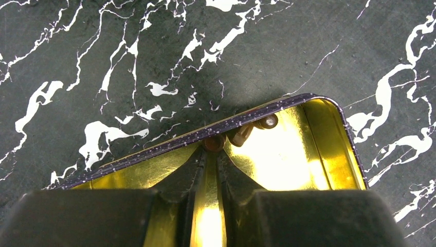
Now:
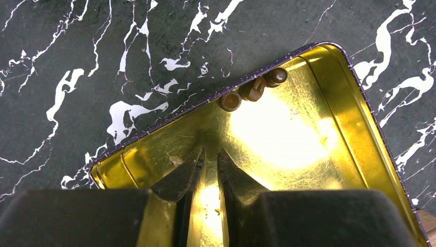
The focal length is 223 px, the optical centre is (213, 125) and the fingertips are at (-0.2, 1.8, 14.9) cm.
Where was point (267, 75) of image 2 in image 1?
[255, 121]
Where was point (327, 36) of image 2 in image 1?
[326, 82]
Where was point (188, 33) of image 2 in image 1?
[179, 59]
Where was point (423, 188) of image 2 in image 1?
out of view
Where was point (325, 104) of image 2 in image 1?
[316, 153]
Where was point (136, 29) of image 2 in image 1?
[125, 47]
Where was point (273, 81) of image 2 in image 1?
[262, 126]
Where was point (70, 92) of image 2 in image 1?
[44, 105]
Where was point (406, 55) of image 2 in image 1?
[406, 112]
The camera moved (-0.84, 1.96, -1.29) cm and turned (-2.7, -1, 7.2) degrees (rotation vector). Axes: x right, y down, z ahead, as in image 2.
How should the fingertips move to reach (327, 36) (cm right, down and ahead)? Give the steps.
In image 1: (326, 82)
Lens distortion: small
Without the rotation = (326, 82) rotated by (2.7, 1, -7.2) degrees = (325, 56)
Parallax in y = 56 - 36 = 20 px
Pixels from centre = 56 - 125 = -69 px
Depth = (focal length * move down - pixels from centre * move ahead) / parallax = (223 * 1.96 - (-69) * (-1.29)) / 20 = (437.08 - 89.01) / 20 = 348.07 / 20 = 17.4 cm
Right of the camera = (x - centre x) * depth / focal length = (327 - 213) * 17.4 / 223 = 8.9 cm
Down from the camera = (y - centre y) * depth / focal length = (36 - 125) * 17.4 / 223 = -6.9 cm
From the fingertips = (right, down, depth) - fingertips = (8.9, -6.9, 17.4) - (-0.2, 1.8, 14.9) = (9.1, -8.7, 2.5) cm
Would the fingertips close on that exact spot? no
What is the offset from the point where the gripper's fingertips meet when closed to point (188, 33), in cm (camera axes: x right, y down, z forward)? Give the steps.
In image 1: (179, 59)
Lens distortion: small
Without the rotation = (179, 59) rotated by (2.7, 1, -7.2) degrees = (174, 52)
Parallax in y = 52 - 33 = 19 px
Pixels from centre = 52 - 125 = -73 px
Depth = (focal length * move down - pixels from centre * move ahead) / parallax = (223 * 1.96 - (-73) * (-1.29)) / 19 = (437.08 - 94.17) / 19 = 342.91 / 19 = 18.0 cm
Right of the camera = (x - centre x) * depth / focal length = (188 - 213) * 18.0 / 223 = -2.0 cm
Down from the camera = (y - centre y) * depth / focal length = (33 - 125) * 18.0 / 223 = -7.4 cm
From the fingertips = (right, down, depth) - fingertips = (-2.0, -7.4, 18.0) - (-0.2, 1.8, 14.9) = (-1.8, -9.2, 3.1) cm
Would the fingertips close on that exact spot? no
